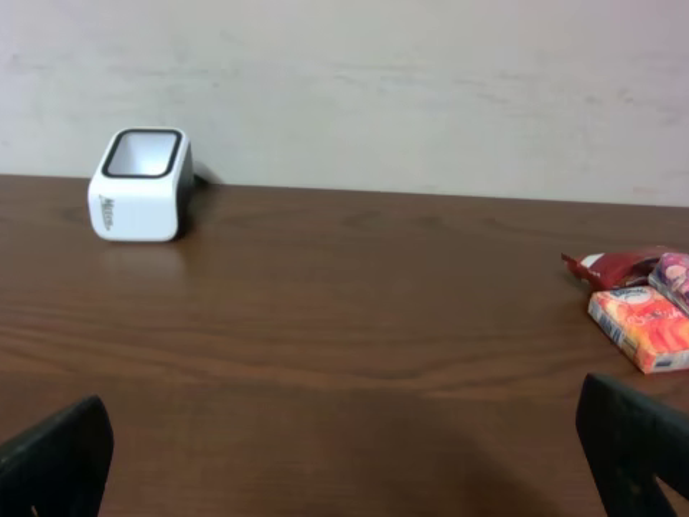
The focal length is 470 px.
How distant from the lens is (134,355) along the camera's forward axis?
13.47 inches

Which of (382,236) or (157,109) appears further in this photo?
(157,109)

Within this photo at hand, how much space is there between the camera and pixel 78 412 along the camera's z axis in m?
0.085

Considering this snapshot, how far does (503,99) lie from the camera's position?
1.807 feet

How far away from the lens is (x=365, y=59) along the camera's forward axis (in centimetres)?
53.0

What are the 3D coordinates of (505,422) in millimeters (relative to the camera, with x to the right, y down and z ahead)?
(105, 107, 307)

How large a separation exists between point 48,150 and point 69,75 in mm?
109

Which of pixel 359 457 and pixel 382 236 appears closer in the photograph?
pixel 359 457

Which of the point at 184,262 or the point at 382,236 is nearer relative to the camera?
the point at 184,262

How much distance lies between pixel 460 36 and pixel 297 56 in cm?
18.2

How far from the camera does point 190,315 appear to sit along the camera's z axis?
15.14 inches

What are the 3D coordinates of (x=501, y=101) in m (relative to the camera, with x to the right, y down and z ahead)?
(0.185, -0.185, 0.552)

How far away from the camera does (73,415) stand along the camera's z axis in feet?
0.273

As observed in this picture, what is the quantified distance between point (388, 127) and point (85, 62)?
0.369m

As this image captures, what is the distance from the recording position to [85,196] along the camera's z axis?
1.866 ft

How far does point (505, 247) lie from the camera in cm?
51.0

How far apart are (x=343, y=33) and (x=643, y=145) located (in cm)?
38.8
